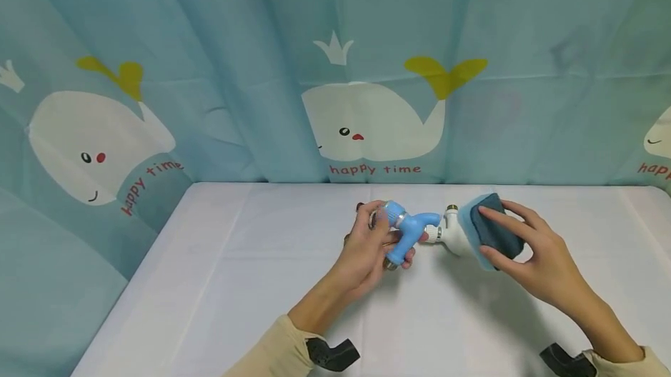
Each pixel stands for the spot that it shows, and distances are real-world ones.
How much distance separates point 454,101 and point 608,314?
0.362 m

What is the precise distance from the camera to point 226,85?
0.528 meters

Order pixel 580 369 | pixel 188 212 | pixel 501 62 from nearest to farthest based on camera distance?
pixel 580 369 → pixel 501 62 → pixel 188 212

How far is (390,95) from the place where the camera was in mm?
499

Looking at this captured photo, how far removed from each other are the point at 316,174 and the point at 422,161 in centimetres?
21.8

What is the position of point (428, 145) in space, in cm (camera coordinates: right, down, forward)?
(16.9, -8.6, 59.3)

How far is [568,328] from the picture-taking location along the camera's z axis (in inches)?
17.67

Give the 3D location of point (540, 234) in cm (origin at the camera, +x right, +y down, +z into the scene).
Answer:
(24.7, 6.3, 38.5)

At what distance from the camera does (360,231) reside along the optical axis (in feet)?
1.529

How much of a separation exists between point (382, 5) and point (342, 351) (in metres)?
0.444

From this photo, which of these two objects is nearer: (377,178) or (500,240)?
(500,240)

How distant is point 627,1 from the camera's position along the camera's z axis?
34.1cm

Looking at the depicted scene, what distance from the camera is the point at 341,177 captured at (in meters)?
0.706

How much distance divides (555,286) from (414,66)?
353 mm

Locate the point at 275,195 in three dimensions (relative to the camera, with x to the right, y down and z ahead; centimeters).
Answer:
(-12.2, 1.5, 72.8)

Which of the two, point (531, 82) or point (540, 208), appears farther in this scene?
point (540, 208)

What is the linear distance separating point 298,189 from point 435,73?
0.394 m

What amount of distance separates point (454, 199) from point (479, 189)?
6.7 cm

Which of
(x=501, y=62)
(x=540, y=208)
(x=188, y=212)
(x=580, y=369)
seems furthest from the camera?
(x=188, y=212)

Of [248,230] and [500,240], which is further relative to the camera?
[248,230]

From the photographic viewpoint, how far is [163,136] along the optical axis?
2.196 feet

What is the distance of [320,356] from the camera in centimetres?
40.0

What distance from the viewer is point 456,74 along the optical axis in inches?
18.00
